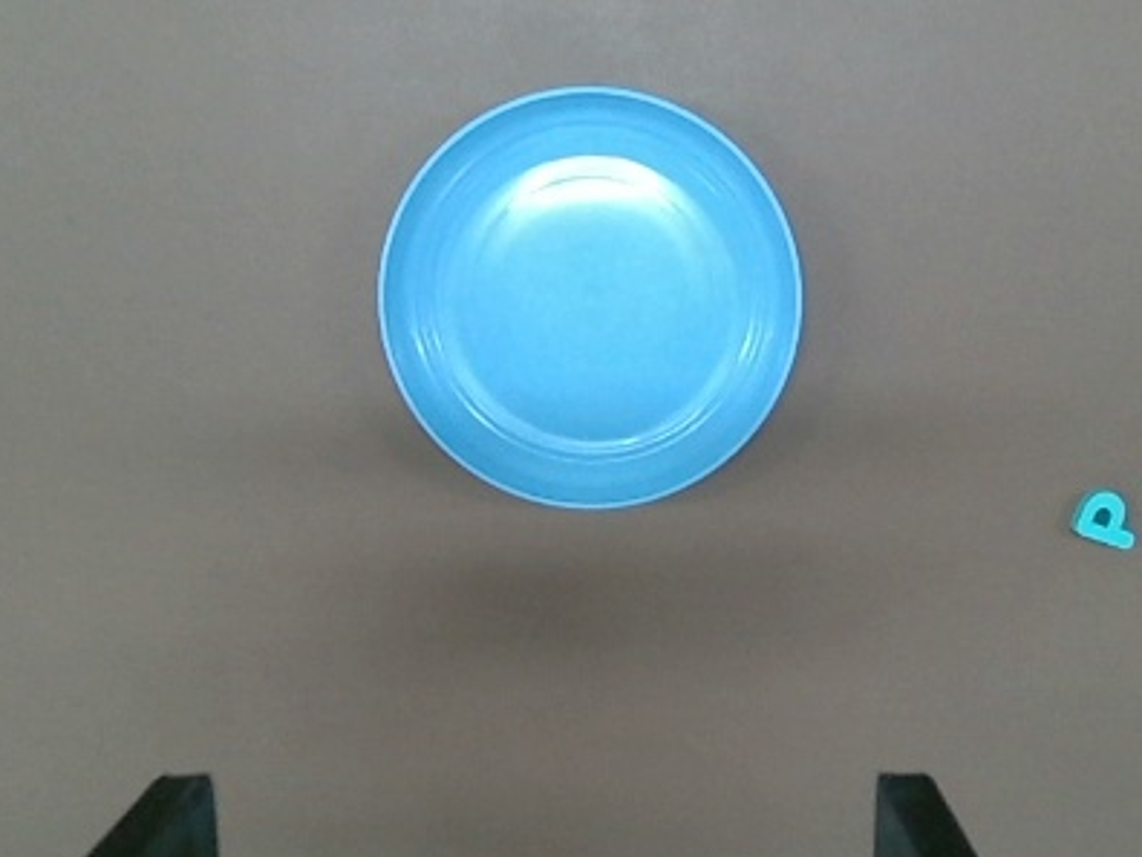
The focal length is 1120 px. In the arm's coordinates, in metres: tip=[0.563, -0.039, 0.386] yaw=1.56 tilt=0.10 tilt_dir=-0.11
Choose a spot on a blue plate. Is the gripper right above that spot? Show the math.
Blue plate: at (589, 264)
Spot straight below the gripper: (606, 354)
Offset right in the picture ≈ -0.006 m
Offset up in the picture ≈ 0.044 m
Picture right, in the arm's axes = (cos(yaw), sin(yaw)) = (cos(1.56), sin(1.56)) = (0.011, 1.000)
Picture up, in the arm's axes = (-sin(yaw), cos(yaw)) = (-1.000, 0.011)
Move = offset right × picture right + offset up × picture up = -0.006 × (0.011, 1.000) + 0.044 × (-1.000, 0.011) = (-0.044, -0.006) m
New position = tip + move = (0.563, -0.039) + (-0.044, -0.006) = (0.519, -0.045) m
Distance to move = √((-0.044)² + (-0.006)²) = 0.044 m
Lined up (within 0.02 m)? 0.044 ≥ 0.02, so no
